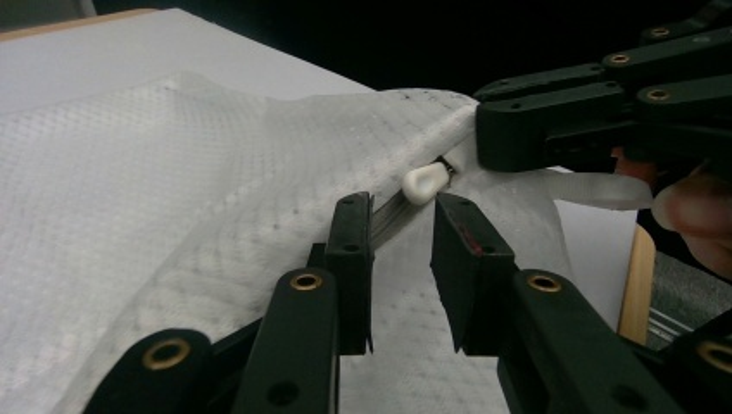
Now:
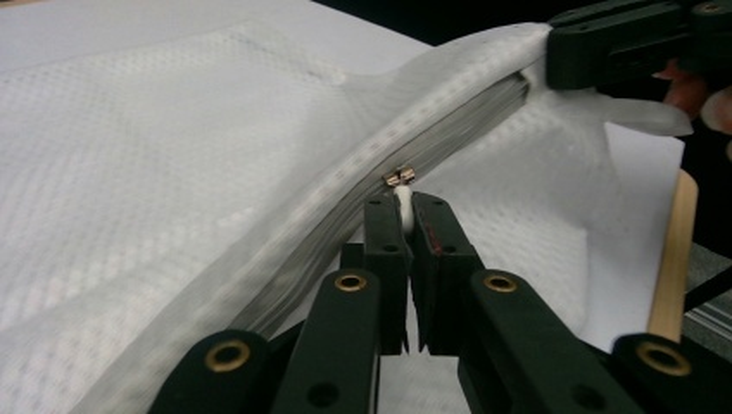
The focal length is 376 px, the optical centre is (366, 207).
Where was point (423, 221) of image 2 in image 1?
on the gripper
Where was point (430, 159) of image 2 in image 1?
hidden
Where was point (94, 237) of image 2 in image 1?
out of view
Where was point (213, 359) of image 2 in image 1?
on the gripper
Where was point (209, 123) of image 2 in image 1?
[121, 194]
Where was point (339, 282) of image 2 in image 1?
on the gripper
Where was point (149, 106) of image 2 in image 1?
[53, 175]
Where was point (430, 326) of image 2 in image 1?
on the gripper
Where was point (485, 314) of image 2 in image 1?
on the gripper
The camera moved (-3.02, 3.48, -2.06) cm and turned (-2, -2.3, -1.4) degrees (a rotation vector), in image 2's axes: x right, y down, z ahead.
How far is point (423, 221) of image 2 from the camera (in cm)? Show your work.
Same point in image 1: it moves with the camera, so can't triangulate
Estimated depth ~ 9.0 cm
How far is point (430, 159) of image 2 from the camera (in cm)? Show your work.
Same point in image 1: hidden, so can't triangulate
Estimated depth ~ 13.5 cm
